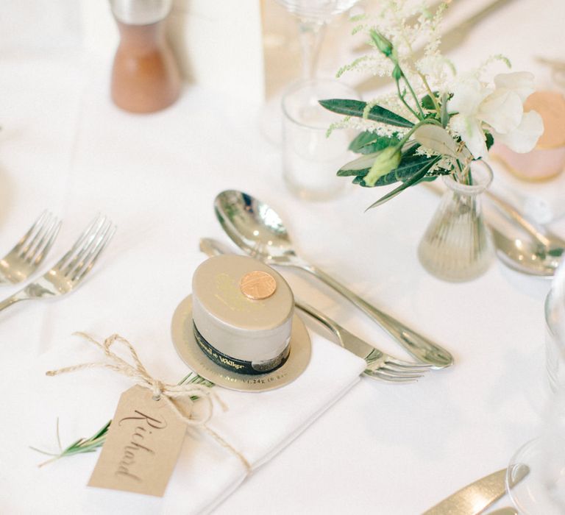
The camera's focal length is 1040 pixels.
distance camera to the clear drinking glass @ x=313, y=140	69.1 centimeters
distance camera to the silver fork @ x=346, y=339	60.3 centimeters
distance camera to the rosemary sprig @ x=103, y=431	54.1 centimeters
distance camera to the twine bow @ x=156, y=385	54.9 centimeters
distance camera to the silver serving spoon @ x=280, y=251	65.9 centimeters
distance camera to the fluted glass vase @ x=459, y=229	63.0 centimeters
